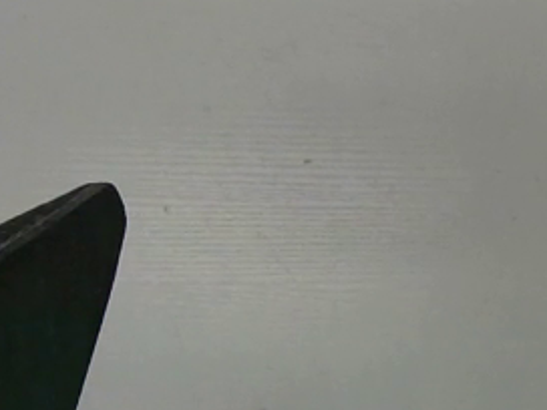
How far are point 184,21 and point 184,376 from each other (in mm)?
182

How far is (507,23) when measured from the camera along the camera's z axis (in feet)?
1.39

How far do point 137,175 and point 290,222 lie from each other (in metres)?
0.08

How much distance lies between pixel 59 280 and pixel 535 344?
319 mm

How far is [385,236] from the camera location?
15.89 inches

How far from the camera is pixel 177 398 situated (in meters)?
0.39

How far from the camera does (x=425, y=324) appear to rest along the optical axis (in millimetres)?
396

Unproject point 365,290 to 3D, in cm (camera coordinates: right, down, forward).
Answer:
(4.7, 4.2, 39.9)

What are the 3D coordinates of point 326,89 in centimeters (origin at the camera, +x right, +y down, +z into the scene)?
(2.9, -6.2, 41.6)

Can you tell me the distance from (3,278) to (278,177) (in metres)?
0.30

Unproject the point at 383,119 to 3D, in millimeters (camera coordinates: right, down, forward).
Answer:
(58, -45, 414)

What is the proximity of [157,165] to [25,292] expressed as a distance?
296 millimetres

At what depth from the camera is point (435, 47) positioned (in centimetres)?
42.1

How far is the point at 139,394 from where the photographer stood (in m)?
0.39

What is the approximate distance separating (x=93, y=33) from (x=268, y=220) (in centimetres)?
13.5

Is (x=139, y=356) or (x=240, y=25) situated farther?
(x=240, y=25)

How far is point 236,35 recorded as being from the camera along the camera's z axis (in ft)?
1.38

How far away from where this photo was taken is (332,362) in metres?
0.39

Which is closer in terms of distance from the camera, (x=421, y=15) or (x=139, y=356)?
(x=139, y=356)

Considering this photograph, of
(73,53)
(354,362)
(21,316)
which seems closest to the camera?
(21,316)

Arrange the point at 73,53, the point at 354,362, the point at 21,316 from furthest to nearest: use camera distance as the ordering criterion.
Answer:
the point at 73,53 > the point at 354,362 > the point at 21,316

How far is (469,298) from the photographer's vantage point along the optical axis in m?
0.40

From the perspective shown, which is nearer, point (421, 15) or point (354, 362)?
point (354, 362)
